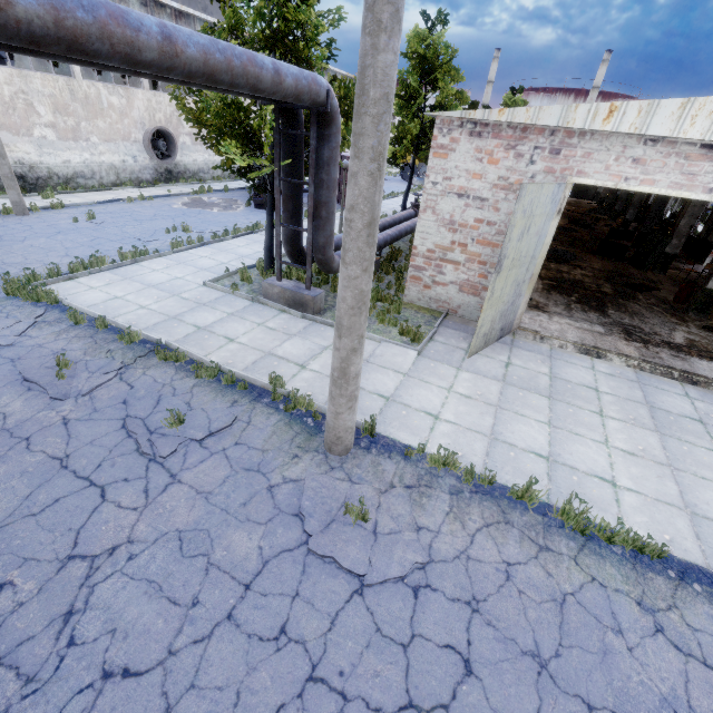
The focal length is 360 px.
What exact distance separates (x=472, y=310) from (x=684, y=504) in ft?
21.3

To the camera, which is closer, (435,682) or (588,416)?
(435,682)

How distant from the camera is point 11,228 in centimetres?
1370

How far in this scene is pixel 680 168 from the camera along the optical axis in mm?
7457

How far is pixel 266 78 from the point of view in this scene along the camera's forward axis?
5.98 metres

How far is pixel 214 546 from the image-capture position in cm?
435

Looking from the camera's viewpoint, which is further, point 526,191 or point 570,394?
point 570,394

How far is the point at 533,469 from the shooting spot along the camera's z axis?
5.93m

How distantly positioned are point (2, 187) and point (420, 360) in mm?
22974

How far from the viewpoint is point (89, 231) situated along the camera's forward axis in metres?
14.4

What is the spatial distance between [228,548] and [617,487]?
5.98 m

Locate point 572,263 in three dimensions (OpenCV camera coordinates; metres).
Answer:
(10.60, -4.57, 17.53)

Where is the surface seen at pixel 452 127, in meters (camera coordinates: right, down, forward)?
(2.40, -5.70, 8.88)

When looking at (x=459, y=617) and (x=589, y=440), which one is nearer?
(x=459, y=617)

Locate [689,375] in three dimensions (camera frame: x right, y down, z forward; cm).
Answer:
(840, 49, 900)

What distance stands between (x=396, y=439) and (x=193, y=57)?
20.7 feet

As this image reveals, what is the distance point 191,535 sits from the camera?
443 centimetres

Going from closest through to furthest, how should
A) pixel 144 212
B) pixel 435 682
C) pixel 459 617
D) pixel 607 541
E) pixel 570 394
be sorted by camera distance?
1. pixel 435 682
2. pixel 459 617
3. pixel 607 541
4. pixel 570 394
5. pixel 144 212

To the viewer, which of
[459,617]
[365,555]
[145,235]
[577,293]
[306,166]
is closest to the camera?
[459,617]

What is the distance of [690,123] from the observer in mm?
6945

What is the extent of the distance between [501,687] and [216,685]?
2.72 m

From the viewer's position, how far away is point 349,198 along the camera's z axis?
12.6 ft

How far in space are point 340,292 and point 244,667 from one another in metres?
3.99
